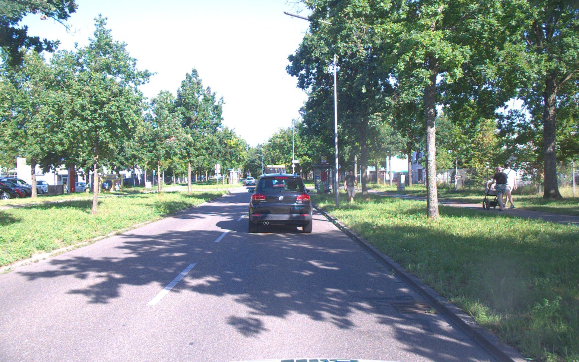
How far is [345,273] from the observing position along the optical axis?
8.09 meters

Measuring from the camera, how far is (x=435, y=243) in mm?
10221

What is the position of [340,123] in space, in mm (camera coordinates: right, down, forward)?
(2378, -2689, 25217)

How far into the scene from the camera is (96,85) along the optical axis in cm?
1986

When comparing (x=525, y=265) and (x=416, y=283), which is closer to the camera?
(x=416, y=283)

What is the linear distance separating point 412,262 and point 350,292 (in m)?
1.78

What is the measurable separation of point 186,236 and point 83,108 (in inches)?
355

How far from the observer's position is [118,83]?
19974mm

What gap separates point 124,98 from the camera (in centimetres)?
2063

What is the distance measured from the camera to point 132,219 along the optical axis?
18559 mm

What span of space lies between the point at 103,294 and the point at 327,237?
7206 mm

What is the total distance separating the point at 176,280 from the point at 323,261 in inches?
116

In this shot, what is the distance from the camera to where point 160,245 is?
38.4ft

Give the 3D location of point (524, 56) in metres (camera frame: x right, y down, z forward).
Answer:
(6.82, -3.43, 14.44)

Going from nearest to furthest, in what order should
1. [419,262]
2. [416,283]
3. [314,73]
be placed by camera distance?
1. [416,283]
2. [419,262]
3. [314,73]

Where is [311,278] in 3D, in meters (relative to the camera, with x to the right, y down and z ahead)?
(0.27, 1.51, 7.71)

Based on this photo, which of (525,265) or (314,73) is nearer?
(525,265)

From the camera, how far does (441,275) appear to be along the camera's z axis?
7053 millimetres

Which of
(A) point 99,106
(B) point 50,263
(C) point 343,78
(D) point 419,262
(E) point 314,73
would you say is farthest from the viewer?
(E) point 314,73

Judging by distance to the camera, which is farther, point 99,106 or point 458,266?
point 99,106

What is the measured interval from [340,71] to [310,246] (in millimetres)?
16688

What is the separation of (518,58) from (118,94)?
14737mm

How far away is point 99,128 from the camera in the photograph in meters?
19.8
